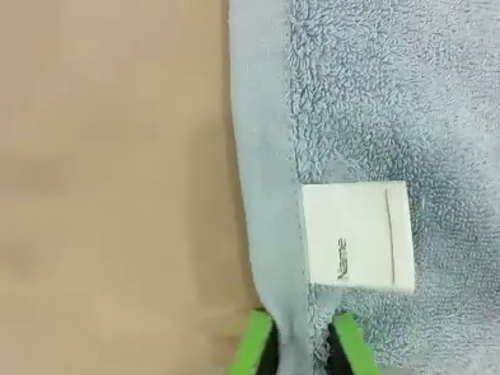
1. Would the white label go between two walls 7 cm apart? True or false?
true
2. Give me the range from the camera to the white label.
13.8 cm
